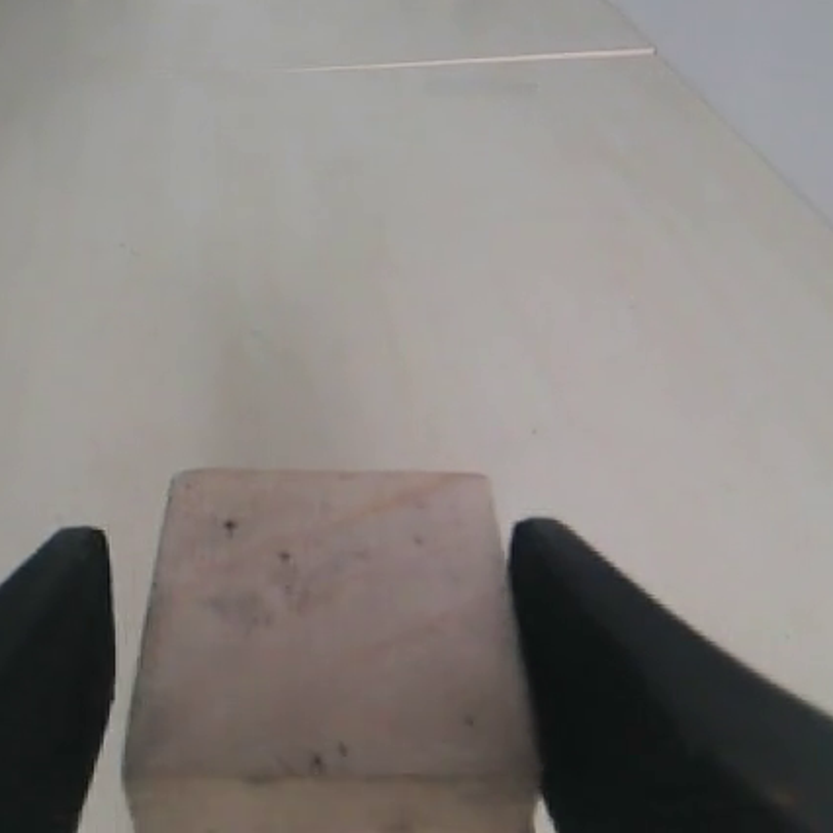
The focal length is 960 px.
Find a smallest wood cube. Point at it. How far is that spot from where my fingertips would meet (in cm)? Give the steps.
Where the fingertips would meet: at (310, 596), depth ≈ 12.0 cm
Smallest wood cube: at (333, 687), depth ≈ 9.6 cm
Forward = object depth − fingertip depth = 9.6 − 12.0 = -2.4 cm
Right of the fingertips ≈ 0.2 cm
Down from the fingertips ≈ 0.2 cm
Straight-line distance = √(forward² + right² + down²) = √((-2.4)² + 0.2² + 0.2²) = 2.4 cm
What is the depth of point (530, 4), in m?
0.898
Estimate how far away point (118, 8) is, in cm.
91.7
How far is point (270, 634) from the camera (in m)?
0.101
